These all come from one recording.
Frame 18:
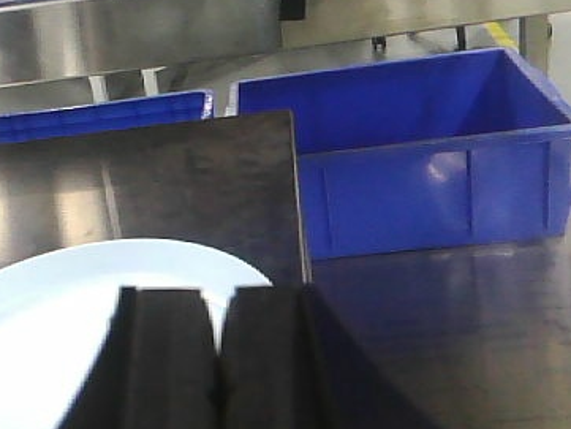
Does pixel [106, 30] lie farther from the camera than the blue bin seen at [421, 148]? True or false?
false
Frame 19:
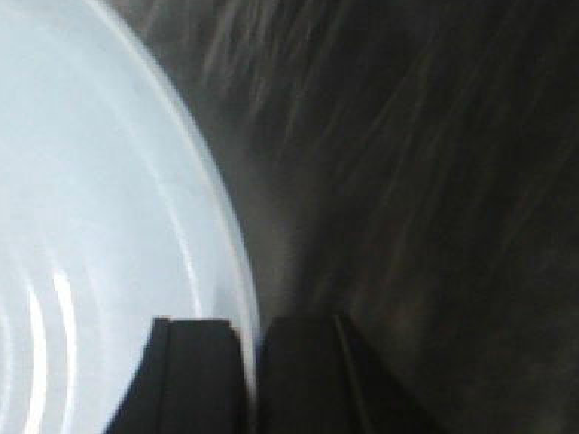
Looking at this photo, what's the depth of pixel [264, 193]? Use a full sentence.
Along the camera's viewing axis, pixel [264, 193] is 0.164 m out.
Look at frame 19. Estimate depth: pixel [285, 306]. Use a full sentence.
Pixel [285, 306] sits 0.164 m from the camera.
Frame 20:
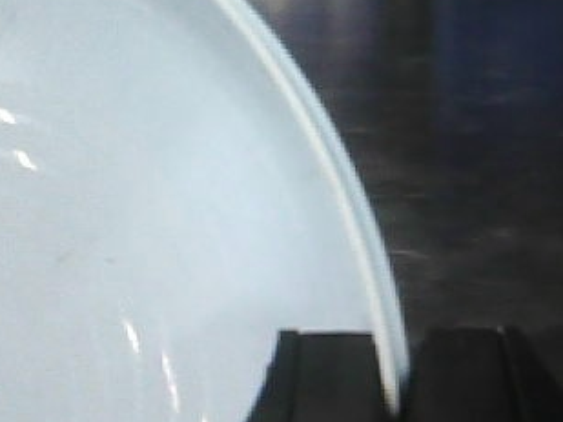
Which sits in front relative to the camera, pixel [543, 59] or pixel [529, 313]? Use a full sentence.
Pixel [543, 59] and pixel [529, 313] differ in depth, and the closer of them is pixel [529, 313].
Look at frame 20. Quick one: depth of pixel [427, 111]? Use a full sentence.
The distance from the camera to pixel [427, 111] is 0.423 m.
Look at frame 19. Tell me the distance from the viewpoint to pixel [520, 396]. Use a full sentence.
Looking through the camera, pixel [520, 396] is about 0.157 m away.
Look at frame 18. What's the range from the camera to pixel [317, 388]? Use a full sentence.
From the lens, pixel [317, 388] is about 0.096 m away.
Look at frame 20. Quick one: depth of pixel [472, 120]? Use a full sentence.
The camera is separated from pixel [472, 120] by 0.415 m.
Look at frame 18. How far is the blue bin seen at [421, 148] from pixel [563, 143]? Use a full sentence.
Measured point to point, the blue bin seen at [421, 148] and pixel [563, 143] are 0.187 m apart.
